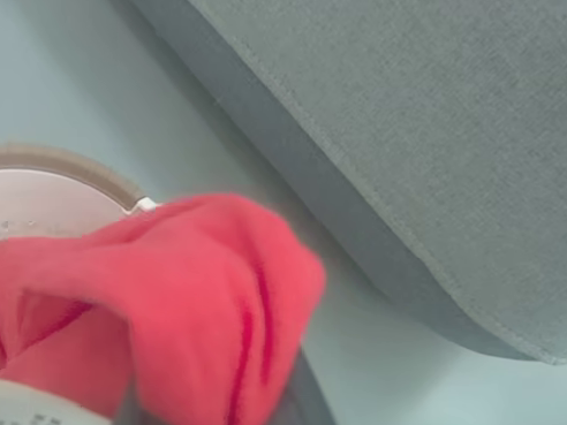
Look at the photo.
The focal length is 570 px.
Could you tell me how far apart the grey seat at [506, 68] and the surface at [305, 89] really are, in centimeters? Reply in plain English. The segment joining the grey seat at [506, 68] and the surface at [305, 89] has a length of 12.1 centimeters.
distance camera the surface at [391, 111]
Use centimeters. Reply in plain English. The surface at [391, 111] is at a depth of 34.4 centimeters.
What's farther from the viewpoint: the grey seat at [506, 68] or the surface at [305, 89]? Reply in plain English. Looking at the grey seat at [506, 68] and the surface at [305, 89], the one further back is the surface at [305, 89].
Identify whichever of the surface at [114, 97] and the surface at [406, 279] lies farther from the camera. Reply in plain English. Ranking the surface at [114, 97] and the surface at [406, 279] by depth, the farther comes out as the surface at [114, 97].
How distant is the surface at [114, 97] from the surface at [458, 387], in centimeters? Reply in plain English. In the real scene, the surface at [458, 387] and the surface at [114, 97] are separated by 39.6 centimeters, point to point.
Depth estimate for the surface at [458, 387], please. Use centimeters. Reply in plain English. Relative to the camera, the surface at [458, 387] sits at a depth of 48.0 centimeters.
